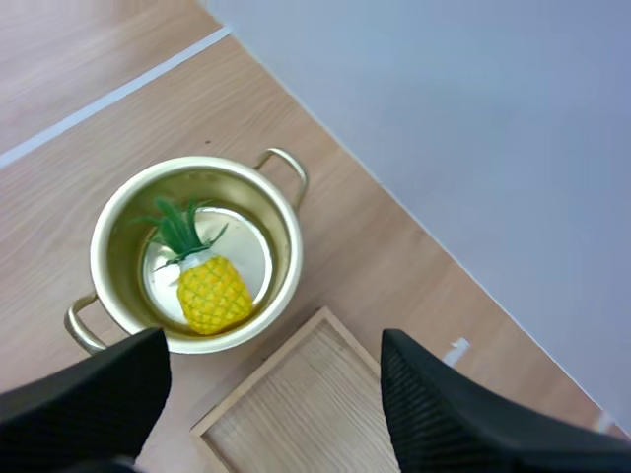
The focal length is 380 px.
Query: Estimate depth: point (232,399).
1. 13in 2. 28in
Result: 1. 13in
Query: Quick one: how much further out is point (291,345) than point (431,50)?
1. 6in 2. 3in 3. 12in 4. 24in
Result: 2. 3in
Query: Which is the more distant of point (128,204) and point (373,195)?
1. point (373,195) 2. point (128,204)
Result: 1. point (373,195)
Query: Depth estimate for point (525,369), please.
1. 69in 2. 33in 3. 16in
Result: 3. 16in
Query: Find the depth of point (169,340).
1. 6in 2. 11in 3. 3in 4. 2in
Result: 2. 11in
